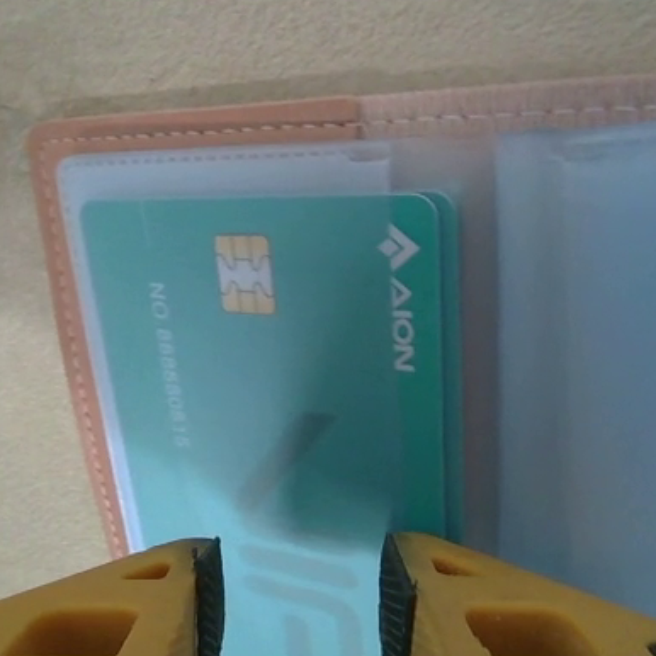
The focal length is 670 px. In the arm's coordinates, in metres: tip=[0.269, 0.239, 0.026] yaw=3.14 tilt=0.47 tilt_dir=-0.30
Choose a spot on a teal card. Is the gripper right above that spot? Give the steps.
Teal card: pixel (269, 413)
Spot straight below the gripper: (327, 533)
Offset right in the picture ≈ -0.009 m
Offset up in the picture ≈ 0.018 m
Picture right, in the arm's axes = (cos(yaw), sin(yaw)) = (cos(3.14), sin(3.14)) = (-1.000, 0.002)
Picture up, in the arm's axes = (-sin(yaw), cos(yaw)) = (-0.002, -1.000)
Move = offset right × picture right + offset up × picture up = -0.009 × (-1.000, 0.002) + 0.018 × (-0.002, -1.000) = (0.009, -0.018) m
Goal = tip + move = (0.269, 0.239) + (0.009, -0.018) = (0.278, 0.221) m
Distance to move = √(0.009² + (-0.018)²) = 0.02012 m
Lined up (within 0.02 m)? 0.02012 ≥ 0.02, so no
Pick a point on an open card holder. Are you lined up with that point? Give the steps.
Open card holder: pixel (73, 345)
Spot straight below the gripper: (327, 533)
Offset right in the picture ≈ -0.056 m
Offset up in the picture ≈ 0.018 m
Picture right, in the arm's axes = (cos(yaw), sin(yaw)) = (cos(3.14), sin(3.14)) = (-1.000, 0.002)
Picture up, in the arm's axes = (-sin(yaw), cos(yaw)) = (-0.002, -1.000)
Move = offset right × picture right + offset up × picture up = -0.056 × (-1.000, 0.002) + 0.018 × (-0.002, -1.000) = (0.056, -0.018) m
Goal = tip + move = (0.269, 0.239) + (0.056, -0.018) = (0.325, 0.221) m
Distance to move = √(0.056² + (-0.018)²) = 0.059 m
Lined up (within 0.02 m)? 0.059 ≥ 0.02, so no
